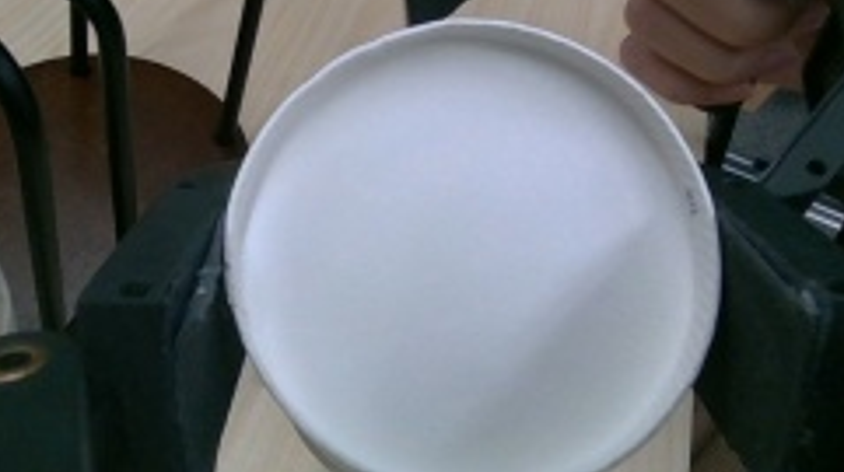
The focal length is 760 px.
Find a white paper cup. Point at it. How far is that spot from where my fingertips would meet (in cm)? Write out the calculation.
Where the fingertips would meet: pixel (447, 218), depth ≈ 11.4 cm
White paper cup: pixel (471, 222), depth ≈ 8.4 cm
Forward = object depth - fingertip depth = 8.4 - 11.4 = -3.0 cm
Right of the fingertips ≈ 0.0 cm
Down from the fingertips ≈ -0.2 cm
Distance = √(forward² + right² + down²) = √((-3.0)² + 0.0² + (-0.2)²) = 3.0 cm
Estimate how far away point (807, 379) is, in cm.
7.0
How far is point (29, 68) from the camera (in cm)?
29.2
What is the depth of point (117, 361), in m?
0.070
